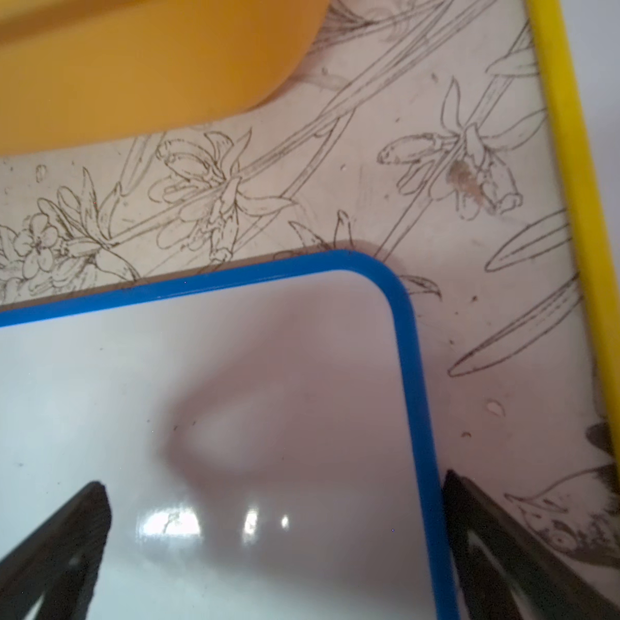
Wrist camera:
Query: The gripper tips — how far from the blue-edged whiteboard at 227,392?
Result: I'd put it at 1.4 in.
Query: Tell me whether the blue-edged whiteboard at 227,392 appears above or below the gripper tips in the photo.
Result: In the photo, the blue-edged whiteboard at 227,392 is above the gripper tips.
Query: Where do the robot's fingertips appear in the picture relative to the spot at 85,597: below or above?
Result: The robot's fingertips appear above the spot at 85,597 in the picture.
